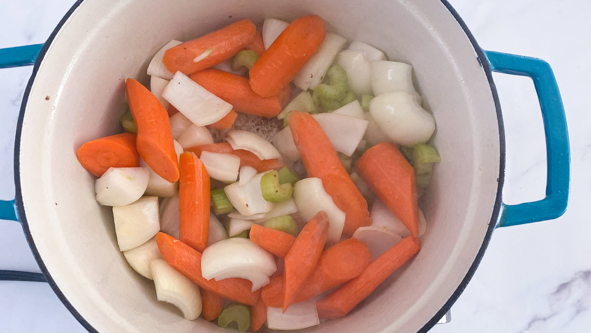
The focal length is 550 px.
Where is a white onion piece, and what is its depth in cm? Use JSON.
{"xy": [238, 262], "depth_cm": 33.0}
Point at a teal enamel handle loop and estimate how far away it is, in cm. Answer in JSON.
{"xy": [552, 139], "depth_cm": 31.5}
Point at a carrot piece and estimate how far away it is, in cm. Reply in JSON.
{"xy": [328, 170], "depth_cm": 35.4}
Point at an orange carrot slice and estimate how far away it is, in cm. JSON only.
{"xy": [367, 280], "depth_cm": 34.0}
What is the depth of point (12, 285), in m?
0.419
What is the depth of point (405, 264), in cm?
35.0
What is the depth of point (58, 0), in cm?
44.6
